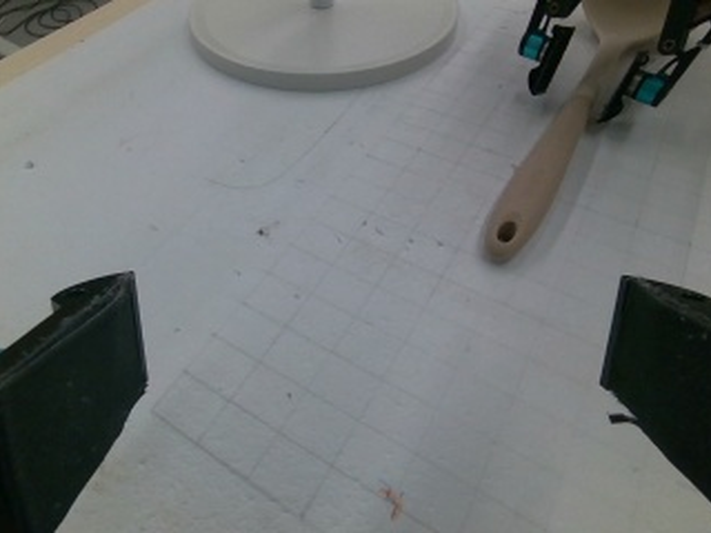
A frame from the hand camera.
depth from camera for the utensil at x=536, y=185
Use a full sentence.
Measured from the camera, the utensil at x=536, y=185 is 9.7 inches away.
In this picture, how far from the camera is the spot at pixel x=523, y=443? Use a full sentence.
From the look of it, the spot at pixel x=523, y=443 is 7.1 inches from the camera.
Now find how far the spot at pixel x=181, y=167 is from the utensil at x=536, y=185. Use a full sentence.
The direct distance between the utensil at x=536, y=185 and the spot at pixel x=181, y=167 works out to 7.6 inches.
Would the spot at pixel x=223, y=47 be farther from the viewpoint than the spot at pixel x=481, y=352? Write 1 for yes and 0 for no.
1
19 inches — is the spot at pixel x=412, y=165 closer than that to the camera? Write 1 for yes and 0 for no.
1
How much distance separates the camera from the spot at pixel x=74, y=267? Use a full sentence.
From where the picture was taken, the spot at pixel x=74, y=267 is about 8.9 inches away.
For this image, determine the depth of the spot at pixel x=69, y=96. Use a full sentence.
Seen from the camera, the spot at pixel x=69, y=96 lies at a depth of 12.5 inches.
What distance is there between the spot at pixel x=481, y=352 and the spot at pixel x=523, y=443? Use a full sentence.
The distance separating the spot at pixel x=481, y=352 and the spot at pixel x=523, y=443 is roughly 1.5 inches.
